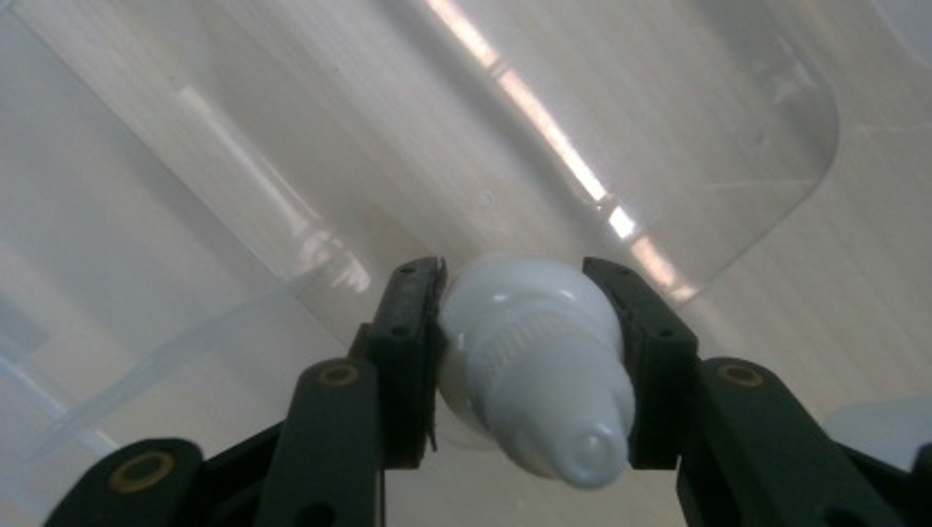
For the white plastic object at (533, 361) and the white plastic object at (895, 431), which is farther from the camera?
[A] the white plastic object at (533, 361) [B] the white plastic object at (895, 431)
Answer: [B]
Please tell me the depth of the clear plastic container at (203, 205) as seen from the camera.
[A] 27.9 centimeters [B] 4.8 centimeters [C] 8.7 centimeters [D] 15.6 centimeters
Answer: [D]
